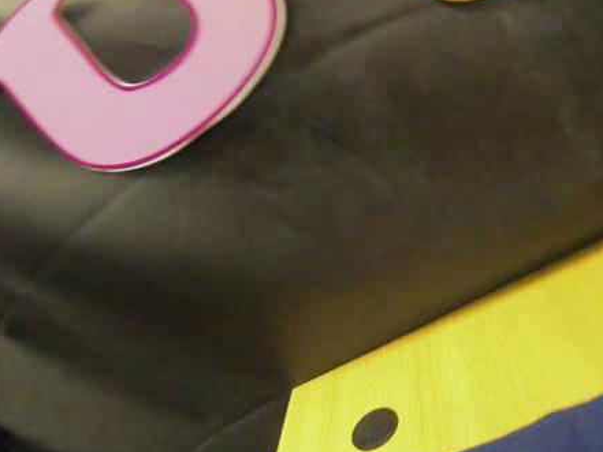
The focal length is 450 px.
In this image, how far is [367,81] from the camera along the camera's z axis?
1.064ft

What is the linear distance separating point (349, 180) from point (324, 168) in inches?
0.95

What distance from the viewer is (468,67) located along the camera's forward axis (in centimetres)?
30.8

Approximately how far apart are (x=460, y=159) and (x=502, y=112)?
2.30 inches

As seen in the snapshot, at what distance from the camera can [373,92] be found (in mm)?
328

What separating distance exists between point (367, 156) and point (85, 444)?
1.982 feet

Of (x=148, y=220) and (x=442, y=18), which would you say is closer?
(x=442, y=18)

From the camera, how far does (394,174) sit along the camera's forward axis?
1.192ft

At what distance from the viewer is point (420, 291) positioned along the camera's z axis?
0.425 meters

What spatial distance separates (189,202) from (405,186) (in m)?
0.189

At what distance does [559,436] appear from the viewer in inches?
7.61

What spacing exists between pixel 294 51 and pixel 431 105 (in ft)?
0.383

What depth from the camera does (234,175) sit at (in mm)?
375

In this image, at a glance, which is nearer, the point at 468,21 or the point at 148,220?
the point at 468,21

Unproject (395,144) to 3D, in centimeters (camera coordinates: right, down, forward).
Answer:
(7.3, -7.8, 34.9)

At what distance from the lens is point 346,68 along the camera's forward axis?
320mm

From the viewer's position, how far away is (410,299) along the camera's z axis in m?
0.430

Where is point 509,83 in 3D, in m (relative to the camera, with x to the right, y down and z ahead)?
(0.154, -0.140, 0.310)

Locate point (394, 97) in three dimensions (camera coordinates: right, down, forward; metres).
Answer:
(0.066, -0.118, 0.329)

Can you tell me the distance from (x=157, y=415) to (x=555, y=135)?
2.033ft
